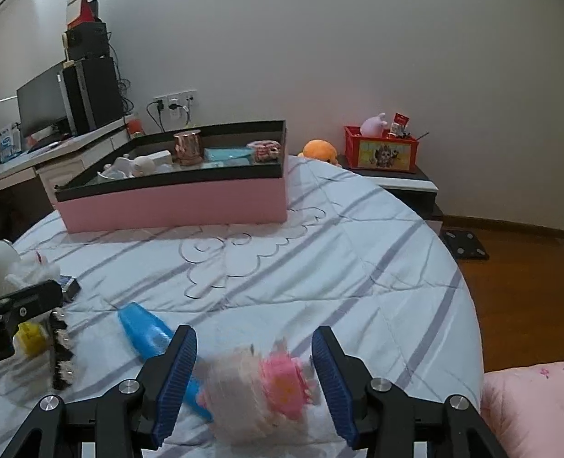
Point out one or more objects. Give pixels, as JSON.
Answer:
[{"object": "pink pillow", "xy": [555, 406]}]

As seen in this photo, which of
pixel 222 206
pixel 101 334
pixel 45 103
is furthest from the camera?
pixel 45 103

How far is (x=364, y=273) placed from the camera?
20.3 centimetres

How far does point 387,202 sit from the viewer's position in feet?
0.990

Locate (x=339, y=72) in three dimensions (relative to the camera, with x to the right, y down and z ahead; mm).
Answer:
(290, -760, 1197)

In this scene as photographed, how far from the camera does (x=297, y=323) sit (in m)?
0.167

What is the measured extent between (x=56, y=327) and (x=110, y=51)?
1.580m

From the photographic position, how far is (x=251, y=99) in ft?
4.245

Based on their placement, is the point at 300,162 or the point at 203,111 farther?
the point at 203,111

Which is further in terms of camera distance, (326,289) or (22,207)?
(22,207)

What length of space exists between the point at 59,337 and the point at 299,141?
4.548ft

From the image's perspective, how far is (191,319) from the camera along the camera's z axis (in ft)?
0.567

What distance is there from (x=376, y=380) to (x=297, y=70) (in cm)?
139.3

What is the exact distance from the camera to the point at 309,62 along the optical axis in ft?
3.877

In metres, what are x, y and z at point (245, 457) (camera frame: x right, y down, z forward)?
(-0.014, 0.103, 0.096)

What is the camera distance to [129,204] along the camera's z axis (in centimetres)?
26.5

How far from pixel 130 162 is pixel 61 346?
263mm

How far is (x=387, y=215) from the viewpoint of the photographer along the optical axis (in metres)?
0.275
